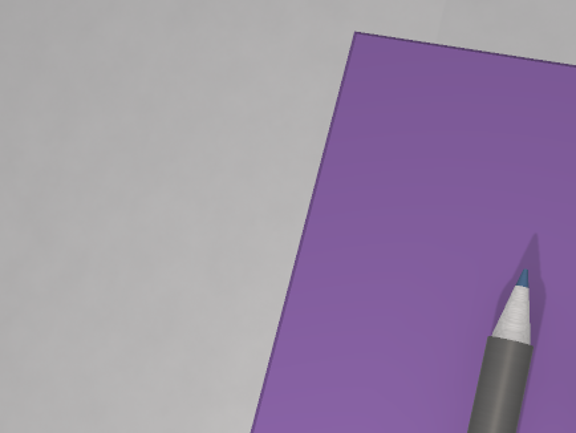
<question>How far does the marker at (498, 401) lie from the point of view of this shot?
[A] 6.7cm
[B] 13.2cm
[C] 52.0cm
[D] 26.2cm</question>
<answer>D</answer>
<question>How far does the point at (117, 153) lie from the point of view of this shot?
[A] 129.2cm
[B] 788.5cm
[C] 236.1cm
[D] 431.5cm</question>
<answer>A</answer>
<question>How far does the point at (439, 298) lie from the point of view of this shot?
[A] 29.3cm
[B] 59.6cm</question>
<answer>A</answer>
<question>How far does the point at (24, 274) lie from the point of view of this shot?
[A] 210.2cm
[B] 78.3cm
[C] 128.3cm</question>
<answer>C</answer>
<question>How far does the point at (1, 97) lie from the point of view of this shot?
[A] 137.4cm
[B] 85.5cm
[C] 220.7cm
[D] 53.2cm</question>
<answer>A</answer>
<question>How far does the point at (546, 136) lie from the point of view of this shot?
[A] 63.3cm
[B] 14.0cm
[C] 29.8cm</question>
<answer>C</answer>
